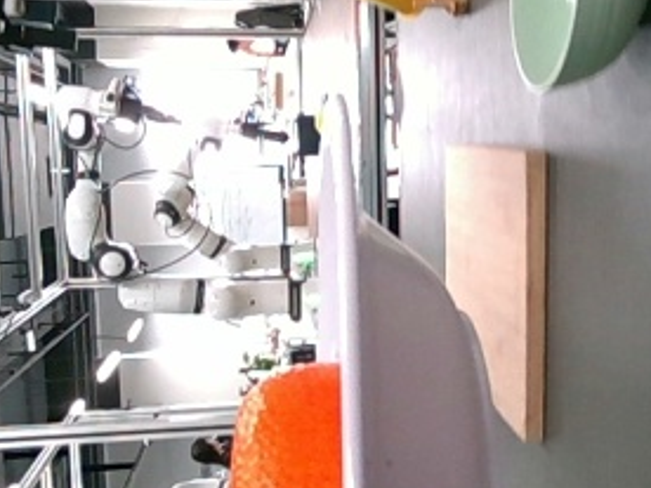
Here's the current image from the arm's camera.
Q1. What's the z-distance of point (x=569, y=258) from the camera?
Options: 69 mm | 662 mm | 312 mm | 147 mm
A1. 662 mm

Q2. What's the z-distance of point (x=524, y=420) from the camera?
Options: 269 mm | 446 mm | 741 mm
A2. 741 mm

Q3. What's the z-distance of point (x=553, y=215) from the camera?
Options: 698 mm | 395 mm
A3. 698 mm

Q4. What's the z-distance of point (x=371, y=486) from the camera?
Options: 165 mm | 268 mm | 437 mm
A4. 165 mm

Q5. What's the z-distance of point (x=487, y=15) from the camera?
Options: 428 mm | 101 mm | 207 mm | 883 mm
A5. 883 mm

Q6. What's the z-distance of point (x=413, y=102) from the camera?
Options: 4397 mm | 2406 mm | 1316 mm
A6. 1316 mm

